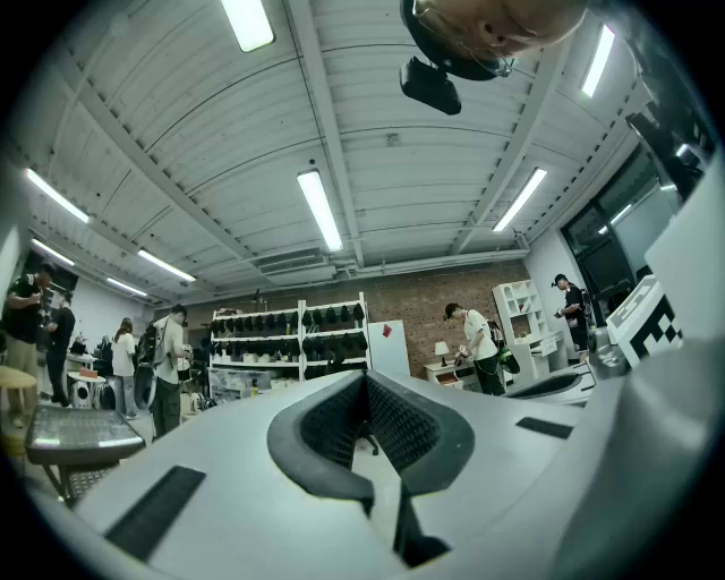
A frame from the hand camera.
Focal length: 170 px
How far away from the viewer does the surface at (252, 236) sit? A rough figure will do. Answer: About 2.5 m
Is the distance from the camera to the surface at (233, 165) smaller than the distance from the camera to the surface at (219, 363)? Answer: Yes
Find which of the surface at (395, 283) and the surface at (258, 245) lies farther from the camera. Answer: The surface at (395, 283)
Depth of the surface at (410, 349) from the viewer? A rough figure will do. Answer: About 3.0 m
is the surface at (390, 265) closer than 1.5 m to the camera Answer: No
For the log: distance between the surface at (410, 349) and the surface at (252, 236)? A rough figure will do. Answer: About 3.4 m
